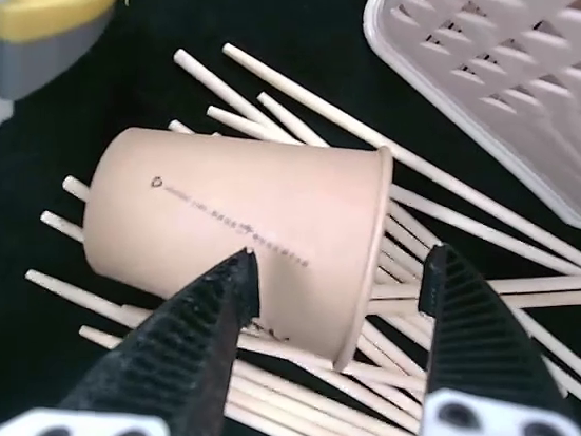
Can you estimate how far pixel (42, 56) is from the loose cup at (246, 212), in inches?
Roughly 2.8 inches.
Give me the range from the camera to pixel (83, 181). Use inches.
Roughly 7.7 inches.
